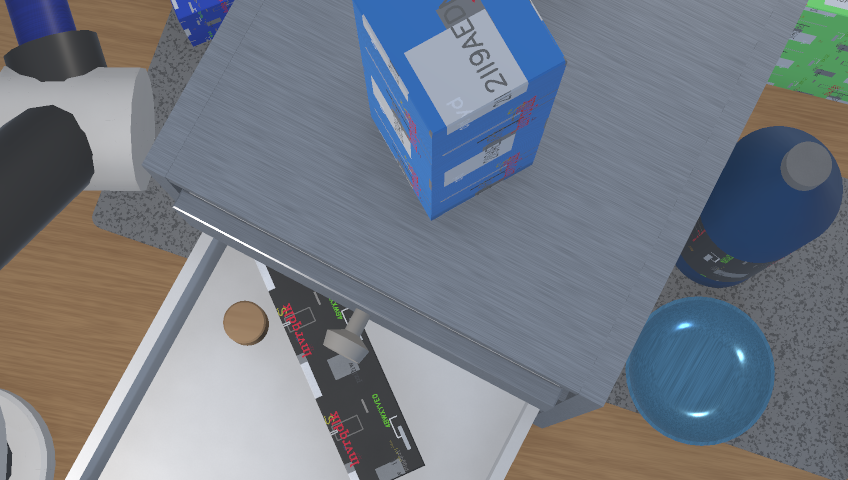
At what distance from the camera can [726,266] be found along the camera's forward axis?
1154 millimetres

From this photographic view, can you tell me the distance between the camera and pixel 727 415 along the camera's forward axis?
4.066 feet

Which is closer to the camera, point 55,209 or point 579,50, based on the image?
point 579,50

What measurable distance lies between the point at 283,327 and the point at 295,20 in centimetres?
23.3

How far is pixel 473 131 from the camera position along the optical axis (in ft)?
2.143

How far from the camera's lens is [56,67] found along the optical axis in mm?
1154

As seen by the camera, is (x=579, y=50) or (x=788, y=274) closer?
(x=579, y=50)

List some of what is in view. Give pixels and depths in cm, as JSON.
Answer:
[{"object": "cylinder", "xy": [246, 323], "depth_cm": 96.6}, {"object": "box", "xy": [458, 90], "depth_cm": 61.8}]

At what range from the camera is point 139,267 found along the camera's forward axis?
127.3 cm

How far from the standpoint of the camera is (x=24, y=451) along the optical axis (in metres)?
1.214

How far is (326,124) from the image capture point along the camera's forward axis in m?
0.836

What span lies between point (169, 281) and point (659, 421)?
434mm

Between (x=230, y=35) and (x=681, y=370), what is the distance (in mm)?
572

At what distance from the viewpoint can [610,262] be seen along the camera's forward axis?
0.824 meters

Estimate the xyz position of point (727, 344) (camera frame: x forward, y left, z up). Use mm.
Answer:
(1253, -258, -89)

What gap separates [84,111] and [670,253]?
52.3 cm

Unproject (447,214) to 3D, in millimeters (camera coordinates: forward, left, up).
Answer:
(828, -13, 14)

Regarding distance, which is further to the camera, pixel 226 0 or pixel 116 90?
pixel 226 0
